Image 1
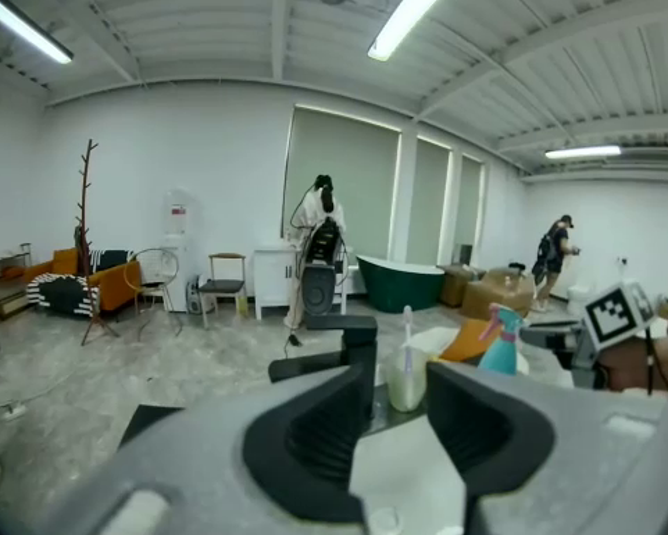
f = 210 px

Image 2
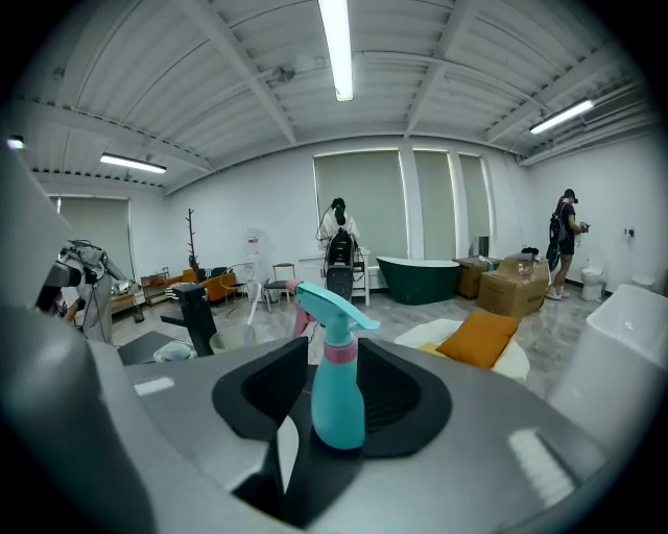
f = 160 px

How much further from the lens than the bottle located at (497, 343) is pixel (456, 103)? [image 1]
1.67 metres.
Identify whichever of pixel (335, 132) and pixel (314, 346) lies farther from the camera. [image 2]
Pixel (335, 132).
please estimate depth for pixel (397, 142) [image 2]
2.22 metres.
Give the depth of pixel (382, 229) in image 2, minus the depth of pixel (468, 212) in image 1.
-0.56 metres.
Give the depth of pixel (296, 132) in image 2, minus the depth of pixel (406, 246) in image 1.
-0.78 metres.
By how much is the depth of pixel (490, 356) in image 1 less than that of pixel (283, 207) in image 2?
2.35 metres.
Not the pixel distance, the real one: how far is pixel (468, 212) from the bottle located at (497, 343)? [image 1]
3.68 metres.
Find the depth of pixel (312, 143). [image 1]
2.47 metres.
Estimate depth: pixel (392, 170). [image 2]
2.39 metres.
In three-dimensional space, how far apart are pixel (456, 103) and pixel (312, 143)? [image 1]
1.98 metres.
